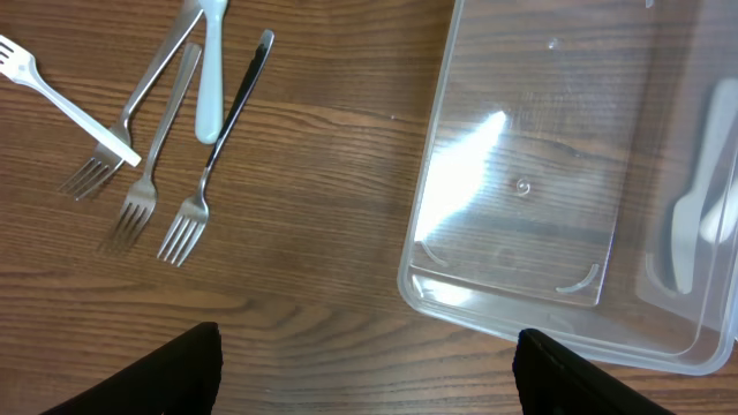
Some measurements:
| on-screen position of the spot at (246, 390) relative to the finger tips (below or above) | below |
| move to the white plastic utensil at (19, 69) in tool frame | left: 0.284 m; up: 0.041 m; forward: 0.248 m |
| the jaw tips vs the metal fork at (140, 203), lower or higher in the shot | lower |
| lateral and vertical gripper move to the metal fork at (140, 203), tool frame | left: 0.186 m; down: 0.057 m |
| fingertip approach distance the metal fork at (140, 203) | 0.201 m |
